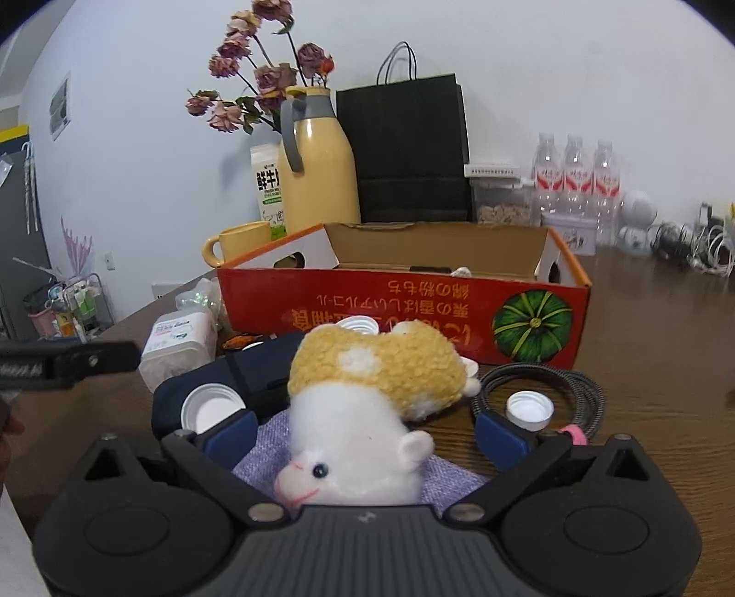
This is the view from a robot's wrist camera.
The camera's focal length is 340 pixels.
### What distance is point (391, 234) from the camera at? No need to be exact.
It's 47 cm away.

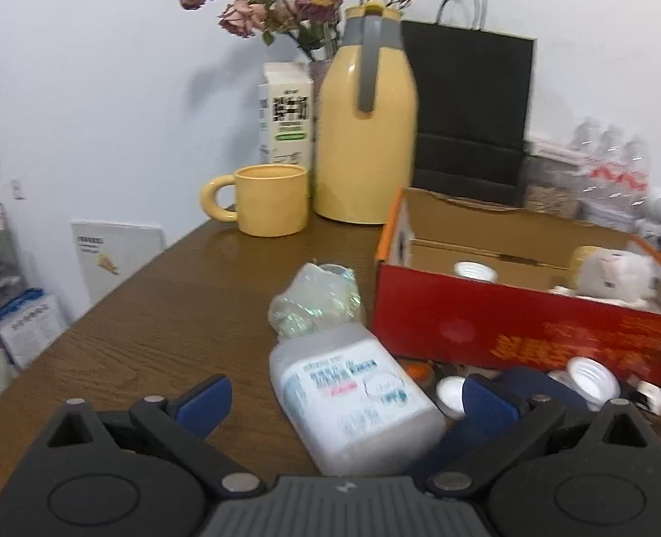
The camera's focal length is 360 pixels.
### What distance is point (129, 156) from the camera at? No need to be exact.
It's 84 cm away.

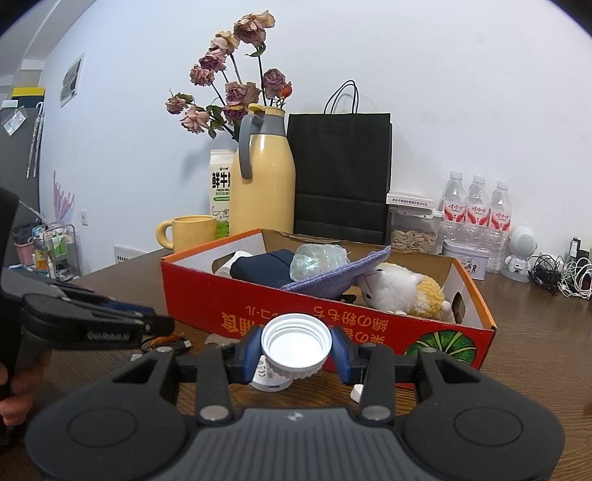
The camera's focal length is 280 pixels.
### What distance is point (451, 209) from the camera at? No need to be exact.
It's 56 cm away.

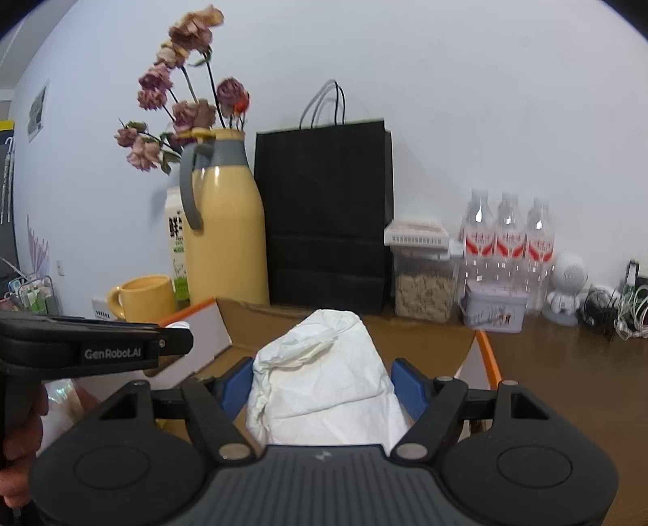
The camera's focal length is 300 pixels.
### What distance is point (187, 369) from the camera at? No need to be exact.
It's 32 cm away.

